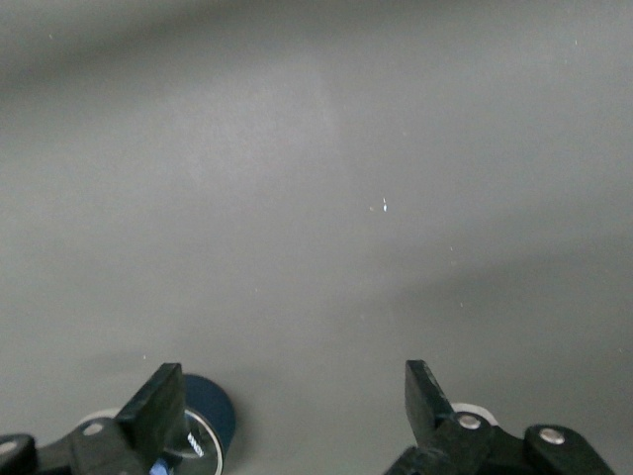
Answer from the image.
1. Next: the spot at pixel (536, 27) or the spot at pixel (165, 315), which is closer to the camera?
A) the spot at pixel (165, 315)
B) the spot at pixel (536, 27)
B)
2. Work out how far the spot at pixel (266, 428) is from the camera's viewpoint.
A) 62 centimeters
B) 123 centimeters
A)
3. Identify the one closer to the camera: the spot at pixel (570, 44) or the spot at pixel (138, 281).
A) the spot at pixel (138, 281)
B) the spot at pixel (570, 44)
B)
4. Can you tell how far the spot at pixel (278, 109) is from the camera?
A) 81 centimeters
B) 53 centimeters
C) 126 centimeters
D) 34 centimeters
B)
